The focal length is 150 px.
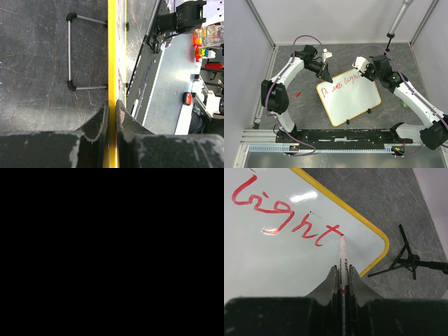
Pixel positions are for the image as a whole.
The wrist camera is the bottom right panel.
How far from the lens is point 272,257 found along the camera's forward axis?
20.3cm

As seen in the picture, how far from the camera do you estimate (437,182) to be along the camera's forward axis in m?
0.451

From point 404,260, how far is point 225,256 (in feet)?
1.291

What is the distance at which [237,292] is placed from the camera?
0.241 metres

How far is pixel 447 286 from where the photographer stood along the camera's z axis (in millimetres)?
561

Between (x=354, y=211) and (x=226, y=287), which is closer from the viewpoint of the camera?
(x=354, y=211)

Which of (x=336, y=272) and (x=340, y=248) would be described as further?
(x=340, y=248)

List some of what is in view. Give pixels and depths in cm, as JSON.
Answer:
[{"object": "white marker", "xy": [342, 262], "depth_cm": 14.3}]

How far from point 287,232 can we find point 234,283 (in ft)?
0.408

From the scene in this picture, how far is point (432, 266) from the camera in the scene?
0.330m

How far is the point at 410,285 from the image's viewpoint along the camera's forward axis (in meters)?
0.480

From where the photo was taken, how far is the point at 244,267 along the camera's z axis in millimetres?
212

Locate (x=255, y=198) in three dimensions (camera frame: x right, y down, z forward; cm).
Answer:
(-8.1, -5.4, 15.9)

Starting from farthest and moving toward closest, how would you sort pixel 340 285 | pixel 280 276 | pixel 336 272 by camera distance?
pixel 280 276 > pixel 336 272 > pixel 340 285

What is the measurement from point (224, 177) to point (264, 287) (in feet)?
0.492

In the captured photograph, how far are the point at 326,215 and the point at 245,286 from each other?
0.167 meters

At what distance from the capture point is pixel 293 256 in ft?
0.662

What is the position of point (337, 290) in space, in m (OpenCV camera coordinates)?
(0.001, 0.022, 0.087)
